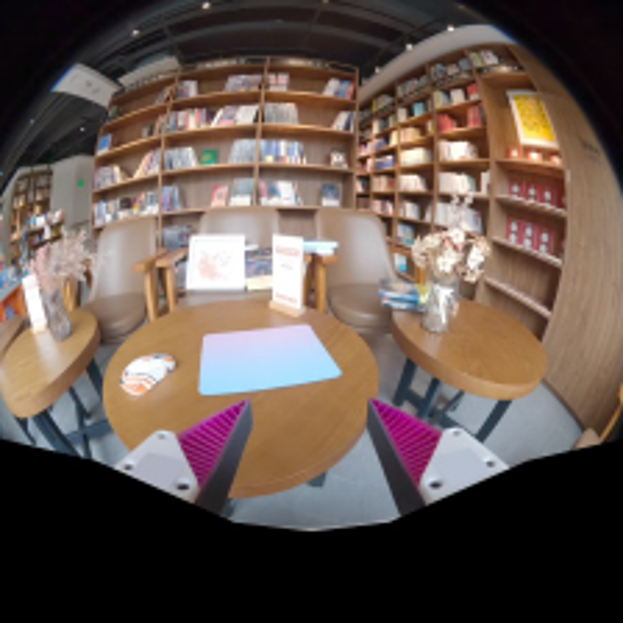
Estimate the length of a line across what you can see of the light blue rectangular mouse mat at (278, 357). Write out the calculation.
Actual size ≈ 25.4 cm
Endpoints: (201, 366), (326, 353)
Apparent size = sqrt((326 - 201)^2 + (366 - 353)^2) = 126 px
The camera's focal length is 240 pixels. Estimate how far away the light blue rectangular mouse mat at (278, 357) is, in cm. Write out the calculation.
Distance from the camera = focal length * actual size / apparent size = 240 * 25.4 / 126 = 48.4 cm
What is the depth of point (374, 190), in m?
3.43
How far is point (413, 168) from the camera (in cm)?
238.6
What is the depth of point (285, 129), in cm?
163.6
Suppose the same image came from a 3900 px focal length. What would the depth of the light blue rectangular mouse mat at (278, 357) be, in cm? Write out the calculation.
Distance from the camera = focal length * actual size / apparent size = 3900 * 25.4 / 126 = 786.2 cm
